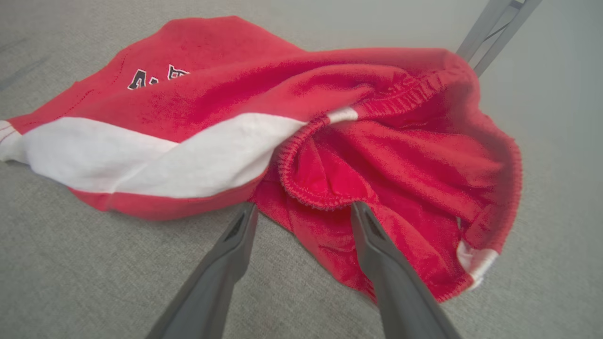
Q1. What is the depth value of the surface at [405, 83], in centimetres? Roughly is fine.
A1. approx. 12 cm

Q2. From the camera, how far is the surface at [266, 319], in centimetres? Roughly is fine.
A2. approx. 11 cm

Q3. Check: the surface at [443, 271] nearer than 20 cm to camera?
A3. yes

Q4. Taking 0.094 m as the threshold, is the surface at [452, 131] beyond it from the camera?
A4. yes

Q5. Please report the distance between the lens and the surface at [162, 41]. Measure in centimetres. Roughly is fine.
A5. approx. 16 cm

